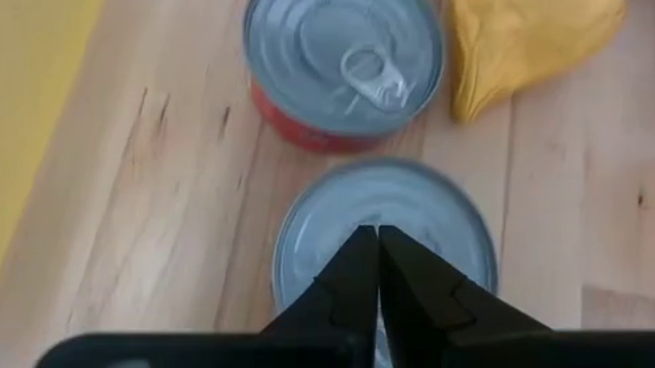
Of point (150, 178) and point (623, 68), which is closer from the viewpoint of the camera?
point (150, 178)

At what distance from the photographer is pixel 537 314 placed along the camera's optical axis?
197mm

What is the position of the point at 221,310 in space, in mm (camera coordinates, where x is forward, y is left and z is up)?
(179, 43, -52)

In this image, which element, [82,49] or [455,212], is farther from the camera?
[82,49]

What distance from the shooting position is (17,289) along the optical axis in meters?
0.17

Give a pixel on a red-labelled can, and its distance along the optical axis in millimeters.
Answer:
(344, 45), 181 millimeters

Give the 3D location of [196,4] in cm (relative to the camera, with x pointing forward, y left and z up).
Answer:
(20.8, 6.4, 8.8)

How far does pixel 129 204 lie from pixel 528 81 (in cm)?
18.8

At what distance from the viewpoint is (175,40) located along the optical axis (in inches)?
7.96

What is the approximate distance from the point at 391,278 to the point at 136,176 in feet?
0.46

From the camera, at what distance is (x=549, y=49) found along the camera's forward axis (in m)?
0.18

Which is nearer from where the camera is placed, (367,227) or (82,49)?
(367,227)

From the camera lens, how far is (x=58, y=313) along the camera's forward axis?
17.0 cm

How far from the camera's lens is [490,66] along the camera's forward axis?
0.19 meters

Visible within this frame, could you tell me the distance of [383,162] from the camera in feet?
0.56

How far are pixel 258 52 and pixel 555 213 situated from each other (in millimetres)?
162

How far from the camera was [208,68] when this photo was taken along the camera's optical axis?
0.661 ft

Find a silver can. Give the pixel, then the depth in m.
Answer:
[387, 200], 0.168 m

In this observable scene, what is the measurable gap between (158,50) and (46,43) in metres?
0.05
